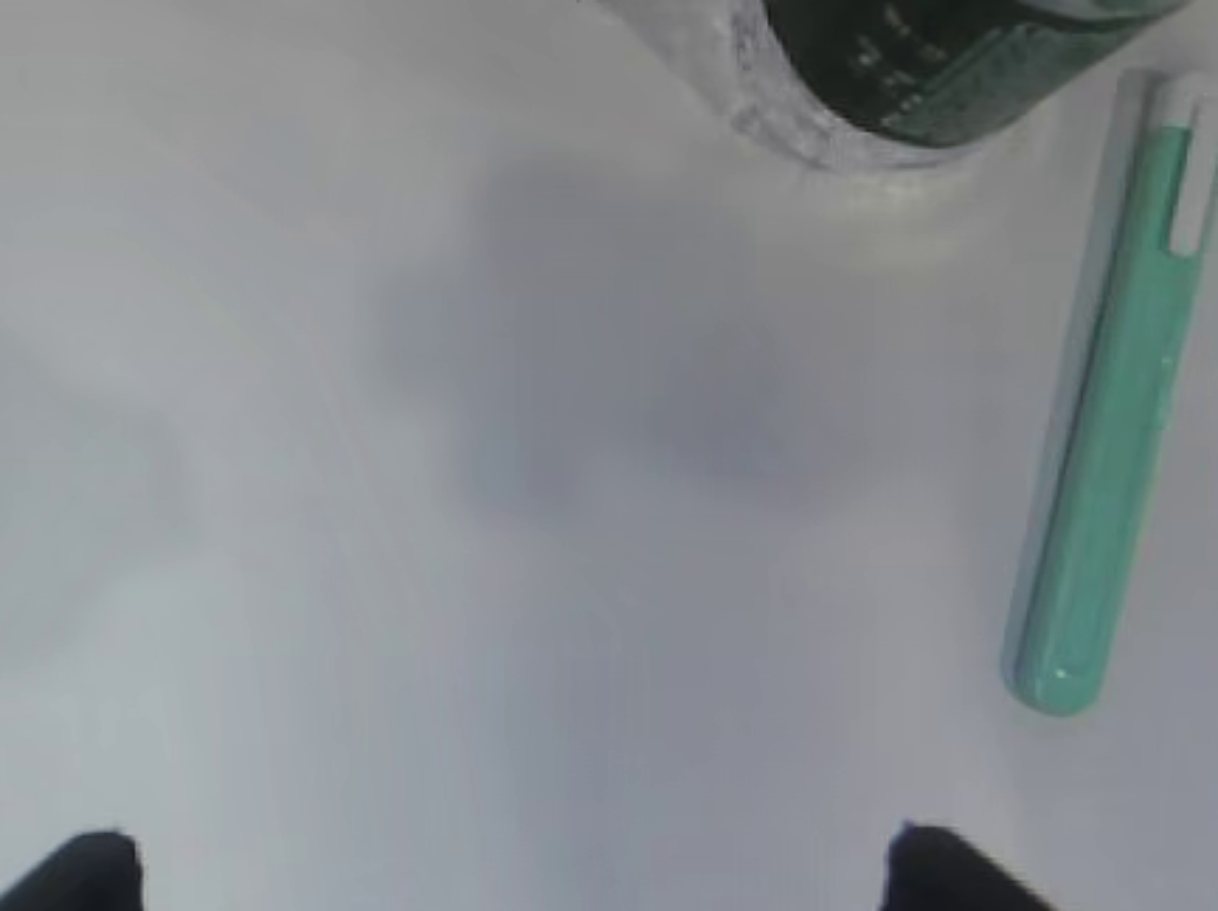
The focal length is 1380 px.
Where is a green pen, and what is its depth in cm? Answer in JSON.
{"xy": [1115, 400], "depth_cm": 27.0}
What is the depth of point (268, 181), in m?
0.26
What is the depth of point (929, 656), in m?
0.28
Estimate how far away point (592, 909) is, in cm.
26.8
